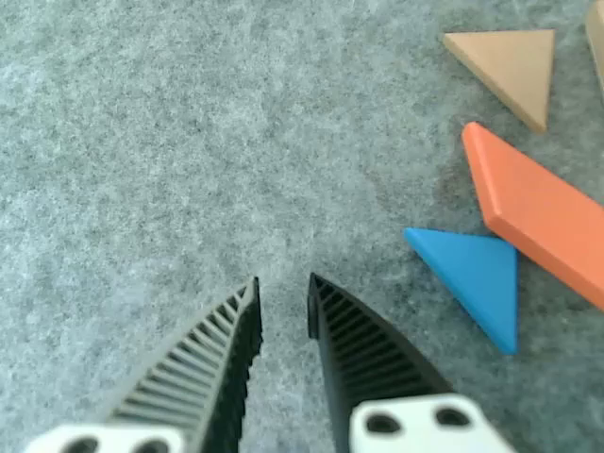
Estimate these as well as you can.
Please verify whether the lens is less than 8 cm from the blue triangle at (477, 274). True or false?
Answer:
false
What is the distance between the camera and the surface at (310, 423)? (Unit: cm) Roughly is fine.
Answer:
Approximately 13 cm.
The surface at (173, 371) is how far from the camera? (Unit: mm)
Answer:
The depth is 89 mm.
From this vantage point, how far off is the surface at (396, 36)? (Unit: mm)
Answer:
Its depth is about 140 mm.
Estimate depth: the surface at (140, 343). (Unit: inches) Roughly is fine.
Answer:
That's 5 in.
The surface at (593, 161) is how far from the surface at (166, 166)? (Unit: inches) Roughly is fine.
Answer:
That's roughly 5 in.
